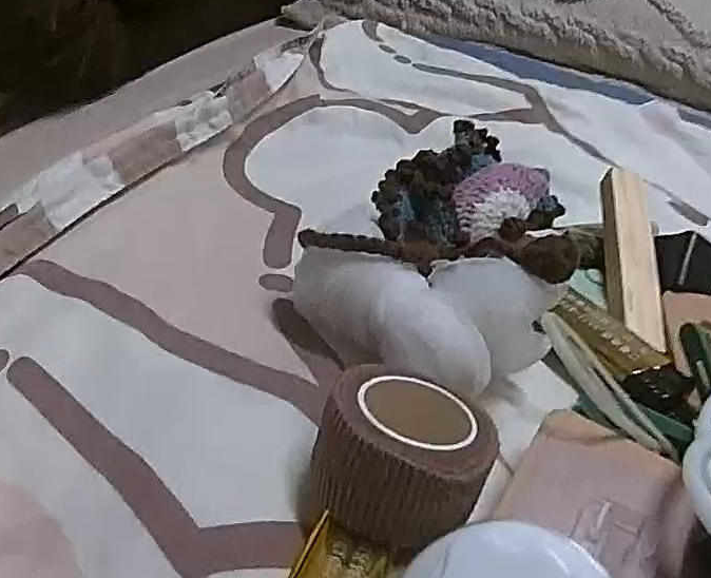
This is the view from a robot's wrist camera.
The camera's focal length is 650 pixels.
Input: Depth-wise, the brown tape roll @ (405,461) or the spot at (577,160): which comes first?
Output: The brown tape roll @ (405,461).
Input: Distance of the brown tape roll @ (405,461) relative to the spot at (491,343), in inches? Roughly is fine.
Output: 2 inches.
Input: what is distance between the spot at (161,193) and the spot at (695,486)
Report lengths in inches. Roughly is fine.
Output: 9 inches.
